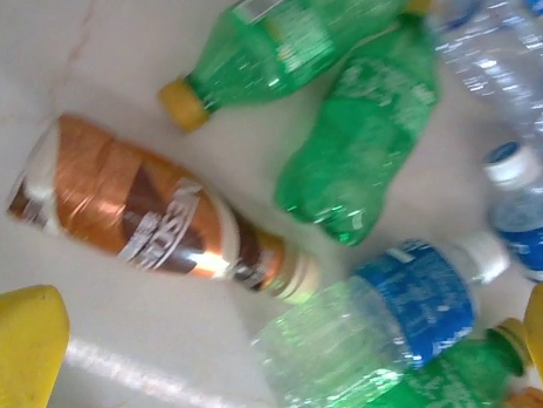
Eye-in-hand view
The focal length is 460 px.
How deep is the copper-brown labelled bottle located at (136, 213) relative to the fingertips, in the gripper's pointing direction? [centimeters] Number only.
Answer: 10.4
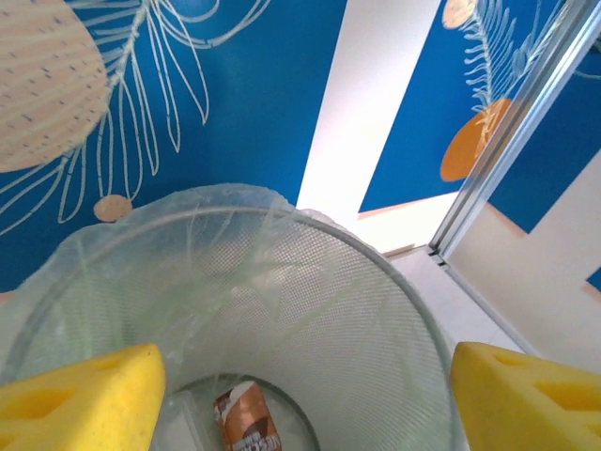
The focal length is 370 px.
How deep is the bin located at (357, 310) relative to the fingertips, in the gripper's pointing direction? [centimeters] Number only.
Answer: 18.6
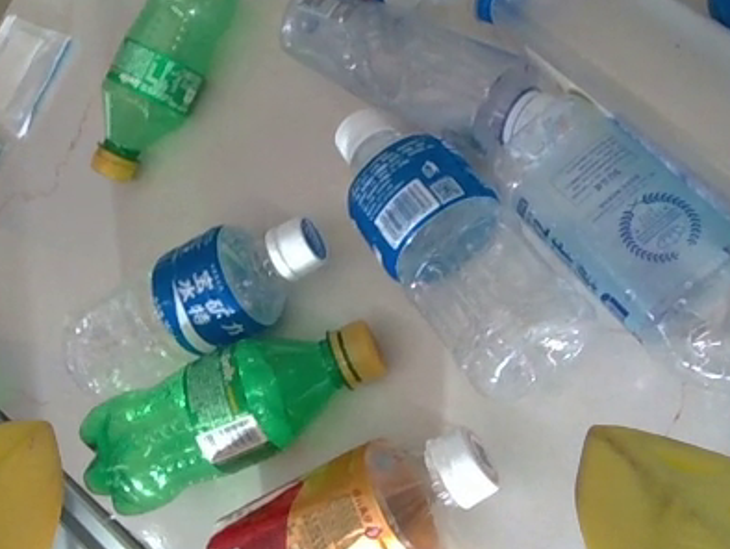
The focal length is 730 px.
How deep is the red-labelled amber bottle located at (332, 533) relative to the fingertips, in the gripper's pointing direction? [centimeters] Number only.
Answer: 13.7
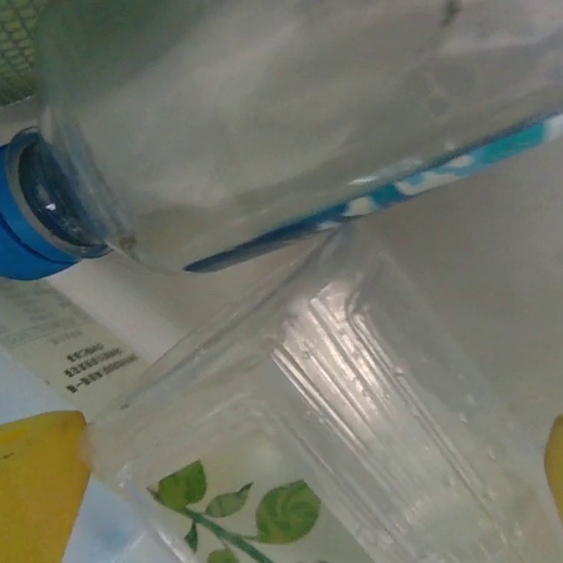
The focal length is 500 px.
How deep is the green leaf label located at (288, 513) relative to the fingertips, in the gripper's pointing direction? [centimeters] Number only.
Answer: 1.9
